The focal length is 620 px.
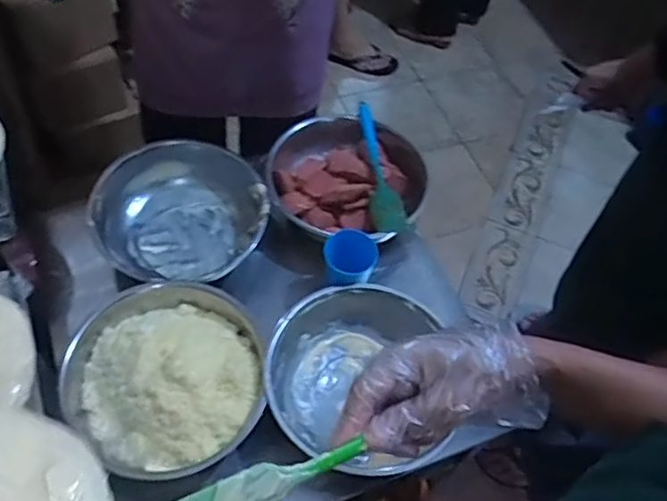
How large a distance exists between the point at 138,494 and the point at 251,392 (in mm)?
179

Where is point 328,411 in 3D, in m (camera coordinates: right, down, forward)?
(-0.008, 0.224, 0.866)

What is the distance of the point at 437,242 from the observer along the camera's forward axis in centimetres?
177.9

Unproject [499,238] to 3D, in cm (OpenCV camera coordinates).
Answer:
(49.2, -3.4, 184.6)

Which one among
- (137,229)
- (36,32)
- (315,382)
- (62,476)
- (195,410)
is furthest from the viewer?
(36,32)

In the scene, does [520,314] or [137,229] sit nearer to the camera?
[137,229]

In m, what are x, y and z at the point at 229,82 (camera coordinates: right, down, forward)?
(-0.199, -0.320, 1.168)

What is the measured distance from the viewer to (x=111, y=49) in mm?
1624

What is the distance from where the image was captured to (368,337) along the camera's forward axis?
924 millimetres

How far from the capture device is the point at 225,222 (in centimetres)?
103.0

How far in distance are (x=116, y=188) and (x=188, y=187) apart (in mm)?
120

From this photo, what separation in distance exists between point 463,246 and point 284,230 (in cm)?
89.6

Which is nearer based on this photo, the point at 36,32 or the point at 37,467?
the point at 37,467

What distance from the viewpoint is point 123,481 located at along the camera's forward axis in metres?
0.724

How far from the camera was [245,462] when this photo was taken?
2.606ft

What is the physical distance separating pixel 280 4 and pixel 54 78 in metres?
0.811

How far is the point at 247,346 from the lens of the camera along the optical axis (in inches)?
33.51

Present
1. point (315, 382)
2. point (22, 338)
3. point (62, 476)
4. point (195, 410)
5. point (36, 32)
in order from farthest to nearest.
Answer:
point (36, 32) → point (315, 382) → point (195, 410) → point (22, 338) → point (62, 476)

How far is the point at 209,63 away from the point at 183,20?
104mm

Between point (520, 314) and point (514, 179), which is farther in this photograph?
point (514, 179)

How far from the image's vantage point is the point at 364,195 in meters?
0.997

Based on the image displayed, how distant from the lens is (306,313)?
89.8 cm

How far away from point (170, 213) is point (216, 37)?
31.2cm
